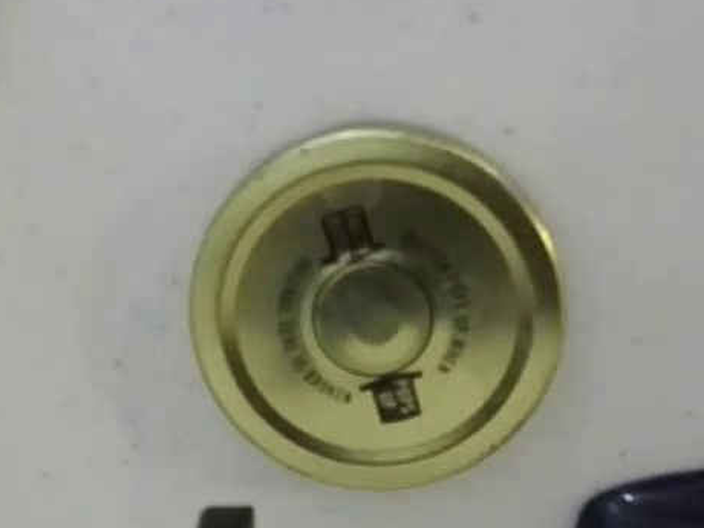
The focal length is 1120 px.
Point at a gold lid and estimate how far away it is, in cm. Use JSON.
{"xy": [378, 322], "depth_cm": 19.7}
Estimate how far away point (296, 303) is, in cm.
19.6
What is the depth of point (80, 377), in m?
0.215
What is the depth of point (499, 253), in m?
0.192
